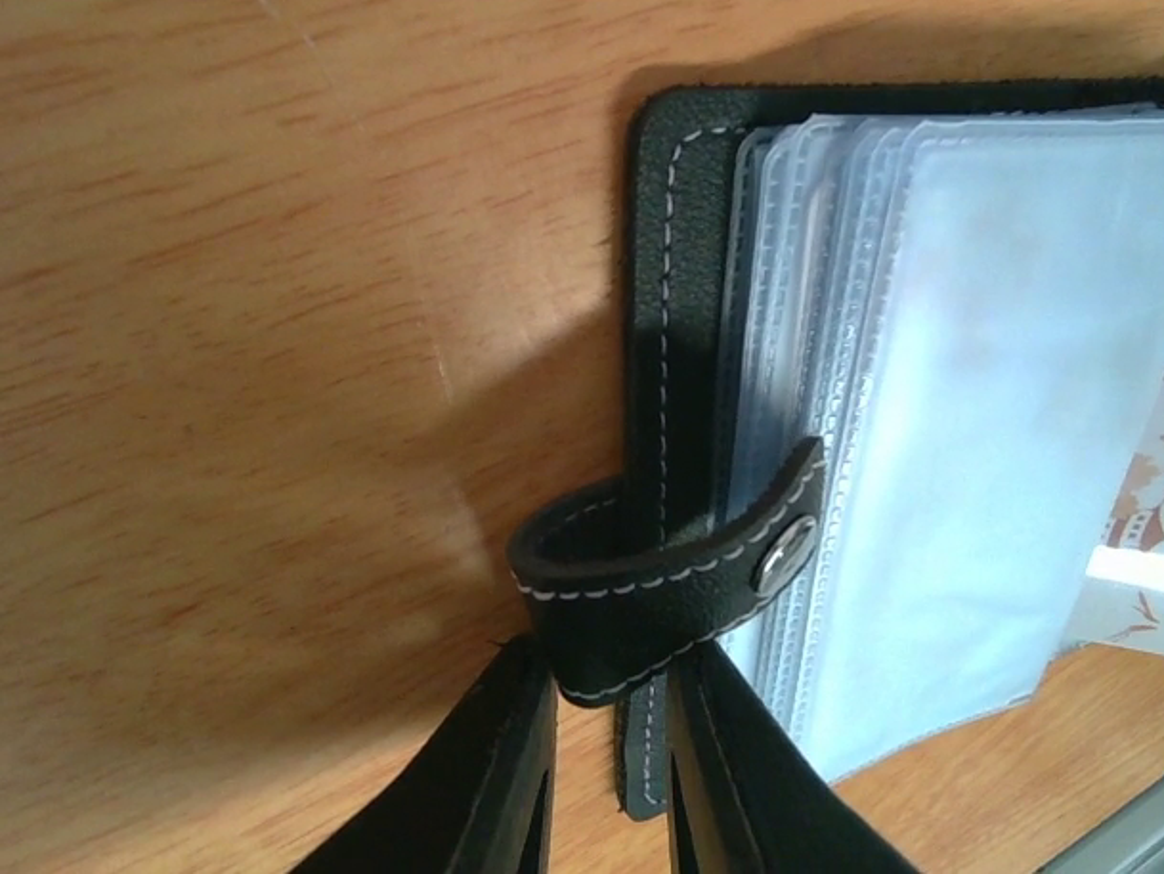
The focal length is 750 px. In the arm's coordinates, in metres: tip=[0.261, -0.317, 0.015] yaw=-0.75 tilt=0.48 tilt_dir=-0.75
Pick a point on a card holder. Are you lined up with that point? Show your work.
Card holder: pixel (643, 528)
Where the gripper would land: (591, 646)
Offset right in the image ≈ 0.003 m
Offset up in the image ≈ 0.022 m
Image right, in the arm's axes = (cos(yaw), sin(yaw)) = (cos(-0.75), sin(-0.75)) = (0.732, -0.682)
Image up, in the arm's axes = (-sin(yaw), cos(yaw)) = (0.682, 0.732)
Move = offset right · image right + offset up · image up = 0.003 · (0.732, -0.682) + 0.022 · (0.682, 0.732) = (0.017, 0.014) m
Target = tip + move = (0.261, -0.317) + (0.017, 0.014) = (0.278, -0.303) m
Length of the move = √(0.017² + 0.014²) = 0.022 m
Lined up (within 0.02 m)? 0.022 ≥ 0.02, so no
